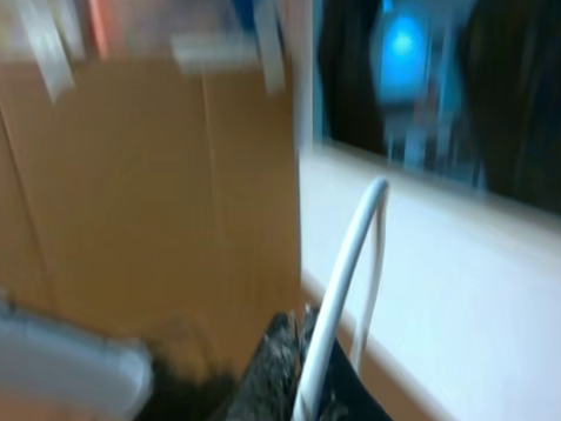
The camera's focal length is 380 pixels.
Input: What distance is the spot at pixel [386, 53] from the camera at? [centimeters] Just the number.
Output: 72.0
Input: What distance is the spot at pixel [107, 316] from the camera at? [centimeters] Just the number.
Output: 91.3
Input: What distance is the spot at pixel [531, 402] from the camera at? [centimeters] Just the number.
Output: 50.5
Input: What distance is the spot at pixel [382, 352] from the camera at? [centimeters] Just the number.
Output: 80.1
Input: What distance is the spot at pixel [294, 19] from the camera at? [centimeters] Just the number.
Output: 86.4
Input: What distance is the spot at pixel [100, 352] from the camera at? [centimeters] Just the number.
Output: 35.0
